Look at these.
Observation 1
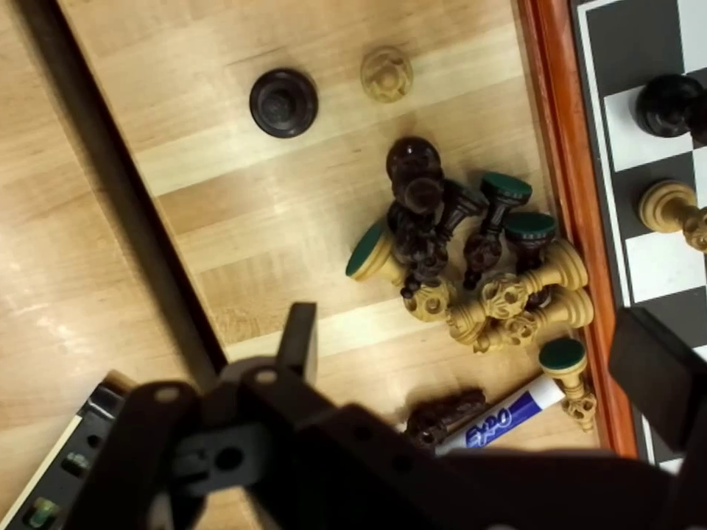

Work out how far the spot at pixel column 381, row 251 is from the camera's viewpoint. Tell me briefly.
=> It's about 28.5 centimeters away.
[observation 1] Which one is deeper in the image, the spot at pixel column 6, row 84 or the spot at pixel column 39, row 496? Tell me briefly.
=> That's the spot at pixel column 39, row 496.
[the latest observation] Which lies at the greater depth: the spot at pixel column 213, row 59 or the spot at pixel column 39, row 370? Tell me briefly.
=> The spot at pixel column 39, row 370 is farther.
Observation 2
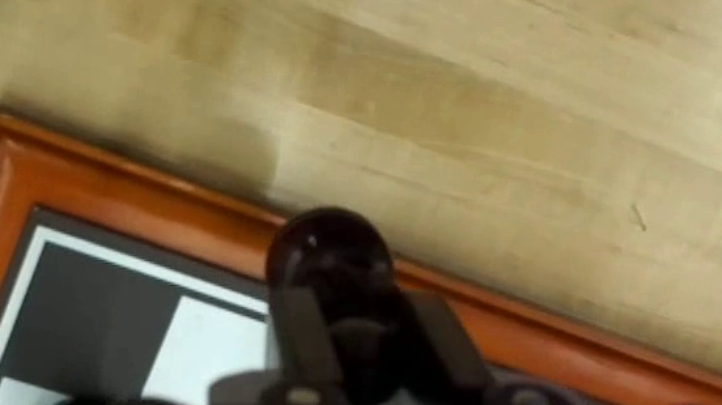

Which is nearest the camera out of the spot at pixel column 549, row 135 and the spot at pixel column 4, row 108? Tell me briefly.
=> The spot at pixel column 4, row 108 is closer.
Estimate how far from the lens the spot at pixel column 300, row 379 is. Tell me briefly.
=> Somewhere near 13.7 centimeters.
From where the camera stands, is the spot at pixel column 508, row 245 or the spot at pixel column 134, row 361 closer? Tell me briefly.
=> Closer: the spot at pixel column 134, row 361
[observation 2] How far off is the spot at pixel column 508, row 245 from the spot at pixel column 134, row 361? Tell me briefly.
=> approx 12.6 centimeters
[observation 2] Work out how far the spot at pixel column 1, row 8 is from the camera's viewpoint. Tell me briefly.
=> Somewhere near 25.0 centimeters.
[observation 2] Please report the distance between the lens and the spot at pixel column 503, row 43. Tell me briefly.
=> I'd estimate 30.1 centimeters.
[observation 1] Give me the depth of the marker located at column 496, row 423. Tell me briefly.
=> Approximately 33.7 centimeters.
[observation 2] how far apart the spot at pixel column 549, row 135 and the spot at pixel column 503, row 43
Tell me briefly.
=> 3.4 centimeters
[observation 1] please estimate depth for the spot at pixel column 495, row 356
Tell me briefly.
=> 34.1 centimeters from the camera.
